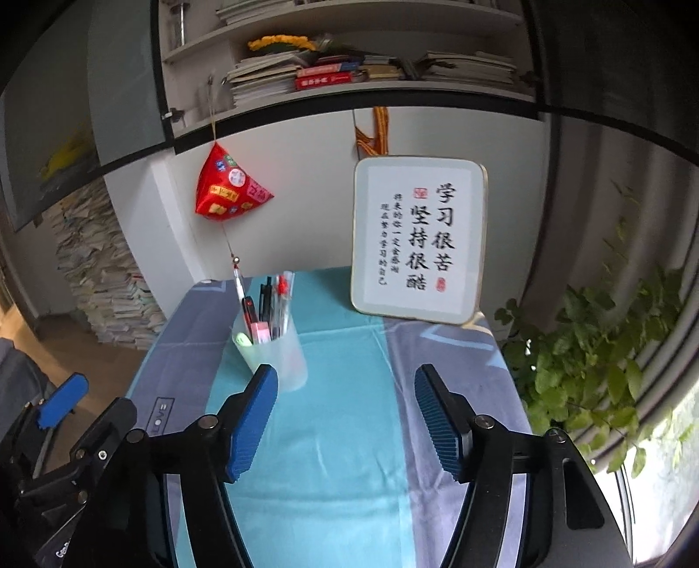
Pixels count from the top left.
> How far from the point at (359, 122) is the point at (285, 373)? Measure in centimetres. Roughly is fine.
That's roughly 55 centimeters.
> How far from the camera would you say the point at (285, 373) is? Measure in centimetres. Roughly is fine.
It's 30 centimeters away.
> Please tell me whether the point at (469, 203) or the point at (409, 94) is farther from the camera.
Probably the point at (409, 94).
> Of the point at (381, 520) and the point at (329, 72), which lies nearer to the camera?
Going with the point at (381, 520).
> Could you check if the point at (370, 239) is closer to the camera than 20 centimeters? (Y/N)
N
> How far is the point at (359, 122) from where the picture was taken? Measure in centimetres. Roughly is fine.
53 centimeters from the camera.
